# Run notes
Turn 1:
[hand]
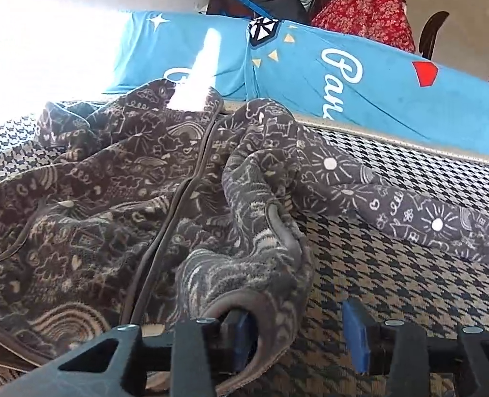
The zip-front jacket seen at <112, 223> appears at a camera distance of 30.5 cm.
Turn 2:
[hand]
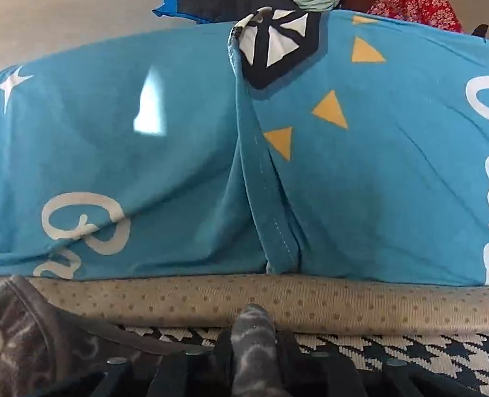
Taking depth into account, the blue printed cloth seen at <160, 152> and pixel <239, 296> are 9.7 cm apart.
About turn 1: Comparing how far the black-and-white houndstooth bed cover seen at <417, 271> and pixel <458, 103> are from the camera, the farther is pixel <458, 103>.
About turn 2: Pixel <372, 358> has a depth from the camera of 15.7 cm.
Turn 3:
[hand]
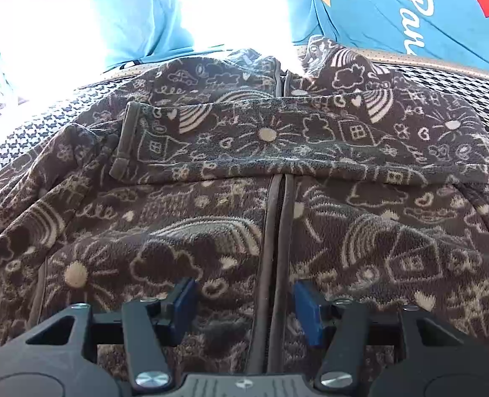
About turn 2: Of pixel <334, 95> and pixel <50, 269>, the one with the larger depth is pixel <50, 269>.
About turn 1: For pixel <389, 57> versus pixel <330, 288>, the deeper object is pixel <389, 57>.
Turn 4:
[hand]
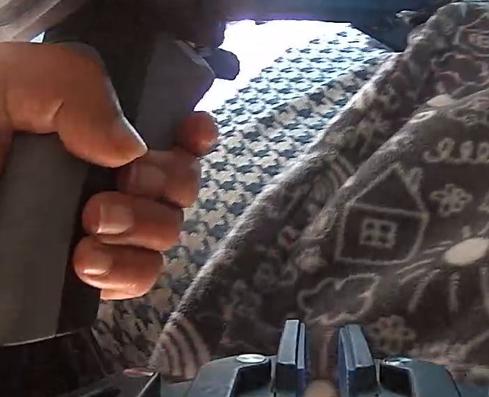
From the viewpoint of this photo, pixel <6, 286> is 14.1 cm away.
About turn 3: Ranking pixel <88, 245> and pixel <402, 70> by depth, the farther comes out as pixel <402, 70>.
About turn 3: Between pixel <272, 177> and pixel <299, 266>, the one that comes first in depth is pixel <299, 266>.
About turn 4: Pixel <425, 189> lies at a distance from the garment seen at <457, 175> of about 1.6 cm.
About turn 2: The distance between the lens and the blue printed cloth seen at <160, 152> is 21.0 cm.
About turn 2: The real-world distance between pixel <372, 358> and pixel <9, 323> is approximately 17.3 cm.
